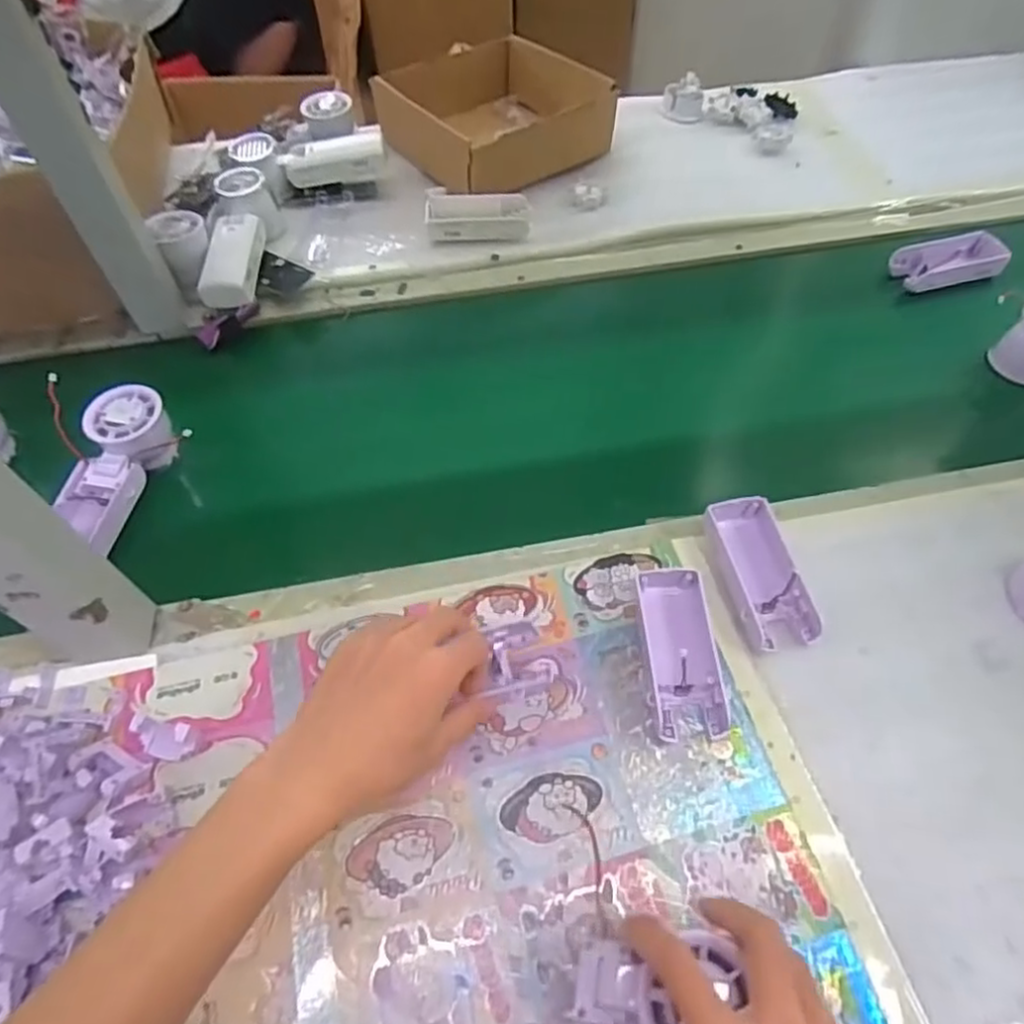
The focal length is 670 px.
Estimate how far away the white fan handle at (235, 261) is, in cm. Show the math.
Endpoints: (240, 214), (223, 309)
Real span: about 9.5 cm
Span in pixels = sqrt((240 - 223)^2 + (309 - 214)^2) = 97 px
Depth = focal length * real span / span in pixels = 670 * 9.5 / 97 = 65.6 cm
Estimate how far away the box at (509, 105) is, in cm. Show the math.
Endpoints: (390, 147), (613, 80)
Real span: about 27.1 cm
Span in pixels = sqrt((613 - 390)^2 + (147 - 80)^2) = 233 px
Depth = focal length * real span / span in pixels = 670 * 27.1 / 233 = 77.9 cm
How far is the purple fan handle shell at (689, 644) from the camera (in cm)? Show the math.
Endpoints: (664, 568), (694, 734)
Real span: about 11.1 cm
Span in pixels = sqrt((694 - 664)^2 + (734 - 568)^2) = 169 px
Depth = focal length * real span / span in pixels = 670 * 11.1 / 169 = 44.0 cm
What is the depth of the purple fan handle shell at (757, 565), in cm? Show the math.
Endpoints: (724, 501), (790, 646)
Real span: about 11.1 cm
Span in pixels = sqrt((790 - 724)^2 + (646 - 501)^2) = 159 px
Depth = focal length * real span / span in pixels = 670 * 11.1 / 159 = 46.8 cm
